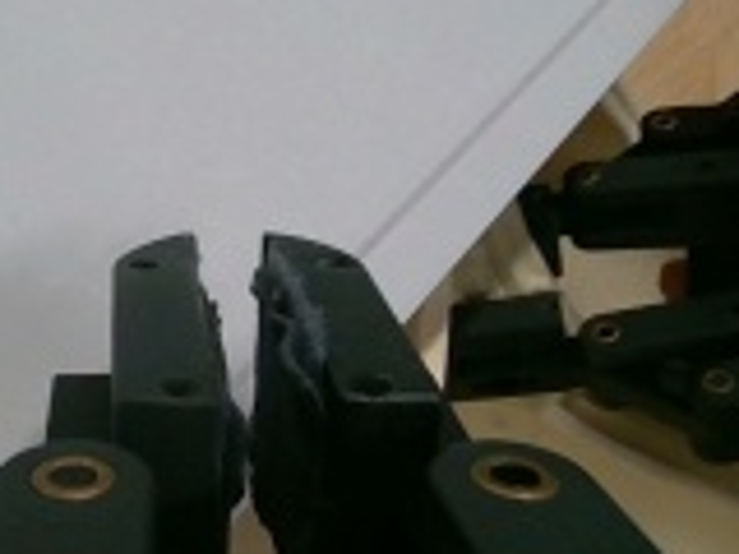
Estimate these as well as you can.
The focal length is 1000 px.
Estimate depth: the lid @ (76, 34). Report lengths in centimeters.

12.7 centimetres.

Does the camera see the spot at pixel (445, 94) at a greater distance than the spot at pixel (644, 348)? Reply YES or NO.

NO.

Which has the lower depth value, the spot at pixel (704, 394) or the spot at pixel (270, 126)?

The spot at pixel (270, 126).

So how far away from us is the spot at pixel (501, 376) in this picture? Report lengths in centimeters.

22.4 centimetres.

